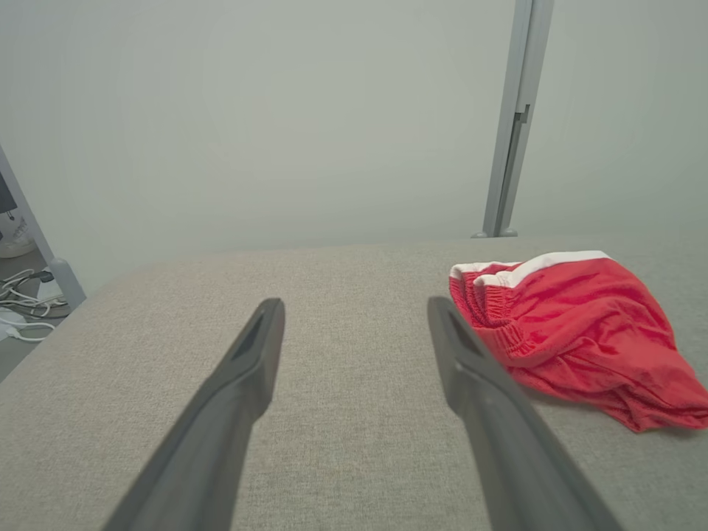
- Ranking the spot at <113, 448> and the spot at <201, 79> by distance from the camera, which comes out farther?
- That's the spot at <201, 79>.
- From the camera, how far is the spot at <417, 180> in mm?
- 747 millimetres from the camera.
- what's the real distance the spot at <261, 157> to the spot at <345, 93>
[mm]
- Approximately 200 millimetres.
- What's the z-distance of the spot at <204, 93> from the camera in mm?
- Maybe 659 millimetres.
